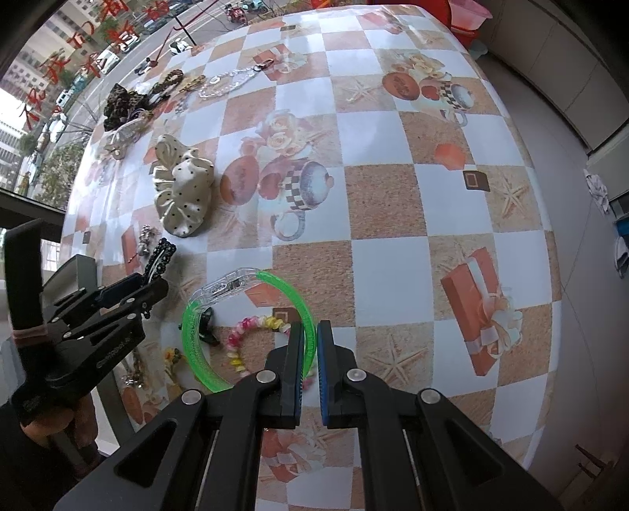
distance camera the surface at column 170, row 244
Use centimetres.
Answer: 20.4 centimetres.
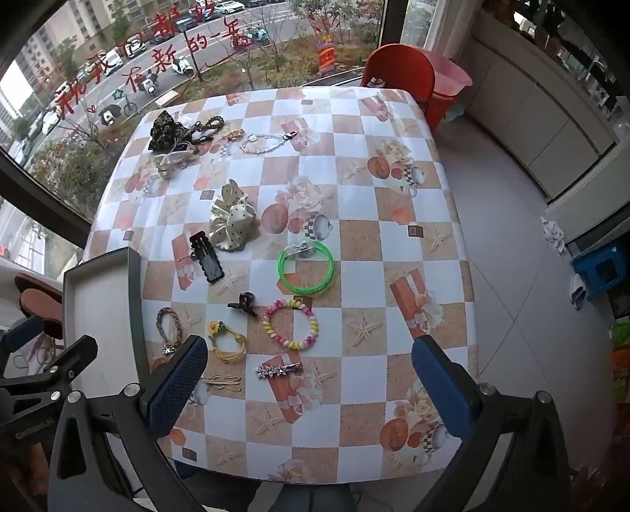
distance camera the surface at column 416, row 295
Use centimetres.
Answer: 32.4 centimetres.
